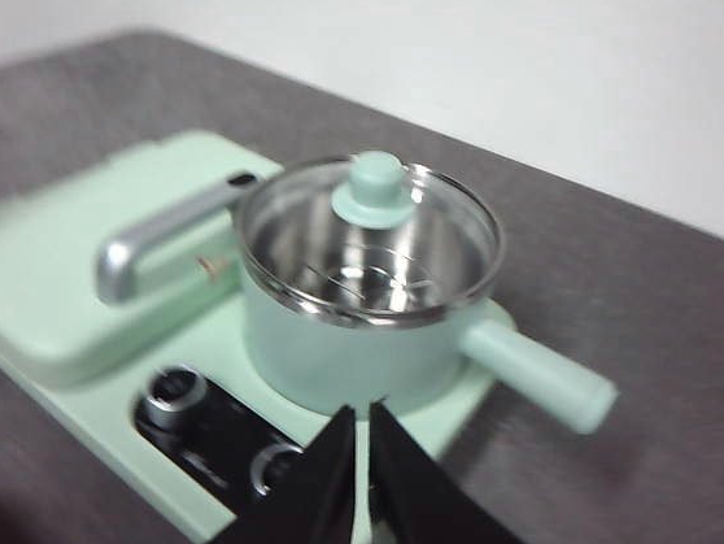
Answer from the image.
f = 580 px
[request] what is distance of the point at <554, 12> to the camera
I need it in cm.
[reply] 63.6
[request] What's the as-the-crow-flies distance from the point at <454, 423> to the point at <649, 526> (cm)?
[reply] 14.7
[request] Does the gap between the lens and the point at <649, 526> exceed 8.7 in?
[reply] Yes.
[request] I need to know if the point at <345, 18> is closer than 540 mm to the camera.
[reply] No.
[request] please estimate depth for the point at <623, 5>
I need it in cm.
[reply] 59.6
